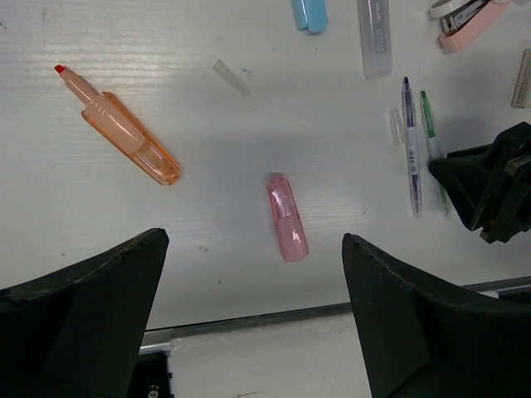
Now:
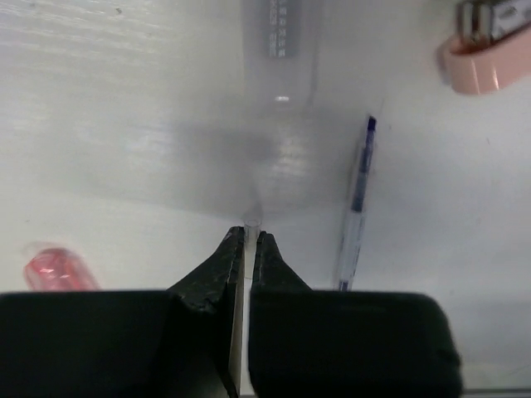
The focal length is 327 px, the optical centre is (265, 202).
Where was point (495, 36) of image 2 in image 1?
[458, 26]
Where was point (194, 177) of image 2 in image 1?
[344, 119]
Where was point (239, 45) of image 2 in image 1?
[360, 53]
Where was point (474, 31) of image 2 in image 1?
[449, 28]
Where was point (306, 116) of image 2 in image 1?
[389, 79]
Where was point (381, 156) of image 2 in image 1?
[424, 94]
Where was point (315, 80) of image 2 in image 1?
[390, 62]
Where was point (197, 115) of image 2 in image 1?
[344, 87]
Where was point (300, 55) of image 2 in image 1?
[385, 52]
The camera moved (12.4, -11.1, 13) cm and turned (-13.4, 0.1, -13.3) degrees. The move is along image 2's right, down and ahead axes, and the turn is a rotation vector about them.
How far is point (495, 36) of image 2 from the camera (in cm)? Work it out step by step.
Same point in image 1: (458, 26)
Lens distortion: small
With the camera's turn undone = (458, 26) rotated by (13.4, -0.1, 13.3) degrees = (538, -26)
Parallax in y = -26 - 36 = -62 px
Pixels from centre = -26 - 202 = -228 px
Depth = (focal length · move down - pixels from centre · move ahead) / parallax = (327 · (-11.1) - (-228) · 13) / (-62) = (-3629.7 - (-2964)) / (-62) = -665.7 / (-62) = 10.7 cm
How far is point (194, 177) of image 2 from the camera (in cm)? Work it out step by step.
Same point in image 1: (344, 119)
Lens distortion: small
With the camera's turn undone = (344, 119) rotated by (13.4, -0.1, 13.3) degrees = (378, 55)
Parallax in x = 378 - 194 = 184 px
Pixels from centre = 378 - 265 = 113 px
Depth = (focal length · move right - pixels from centre · move ahead) / parallax = (327 · 12.4 - 113 · 13) / 184 = (4054.8 - 1469) / 184 = 2585.8 / 184 = 14.1 cm
